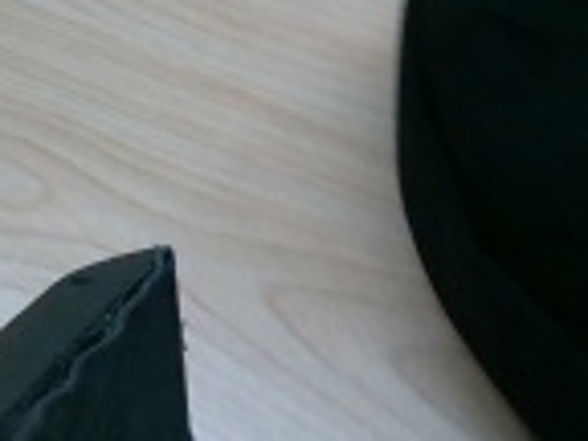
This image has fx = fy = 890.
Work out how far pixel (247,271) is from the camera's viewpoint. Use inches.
Close to 7.3 inches.

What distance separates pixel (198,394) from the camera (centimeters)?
It's about 17.1 centimeters away.

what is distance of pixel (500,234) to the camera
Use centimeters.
I'd say 14.1 centimeters.

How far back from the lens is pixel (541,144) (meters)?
Somewhere near 0.134 meters.

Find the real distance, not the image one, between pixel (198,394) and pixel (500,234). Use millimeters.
66 millimeters or so.

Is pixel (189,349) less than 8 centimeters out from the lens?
No.

